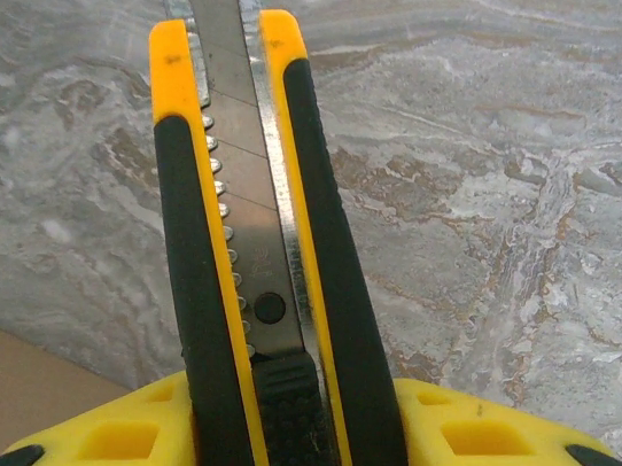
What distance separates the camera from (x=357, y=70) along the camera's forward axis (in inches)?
13.16

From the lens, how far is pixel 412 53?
329 millimetres

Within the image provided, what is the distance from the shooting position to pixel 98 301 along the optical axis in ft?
1.06

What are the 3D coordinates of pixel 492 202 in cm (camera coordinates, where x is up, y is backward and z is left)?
(1.9, -28.6, -11.5)

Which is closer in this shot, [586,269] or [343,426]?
[343,426]

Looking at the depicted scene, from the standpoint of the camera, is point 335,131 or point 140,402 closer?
point 140,402

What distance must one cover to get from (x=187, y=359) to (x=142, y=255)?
0.894 feet

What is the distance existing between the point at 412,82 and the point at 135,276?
0.24 m

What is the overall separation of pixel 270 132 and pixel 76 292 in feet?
0.99

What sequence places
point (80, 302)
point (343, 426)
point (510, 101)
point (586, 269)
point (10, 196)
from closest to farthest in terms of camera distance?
1. point (343, 426)
2. point (586, 269)
3. point (510, 101)
4. point (80, 302)
5. point (10, 196)

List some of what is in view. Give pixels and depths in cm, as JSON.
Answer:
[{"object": "yellow-and-black utility knife", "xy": [265, 240], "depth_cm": 8.3}]

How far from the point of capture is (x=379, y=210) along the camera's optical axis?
0.981 feet

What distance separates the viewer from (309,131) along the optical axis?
8.1 centimetres

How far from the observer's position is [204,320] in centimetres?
7.3

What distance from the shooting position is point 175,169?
0.08m

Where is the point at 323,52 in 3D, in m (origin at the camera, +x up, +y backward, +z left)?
(0.140, -0.346, -0.009)

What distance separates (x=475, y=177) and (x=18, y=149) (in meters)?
0.37

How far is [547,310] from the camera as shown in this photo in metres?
0.26
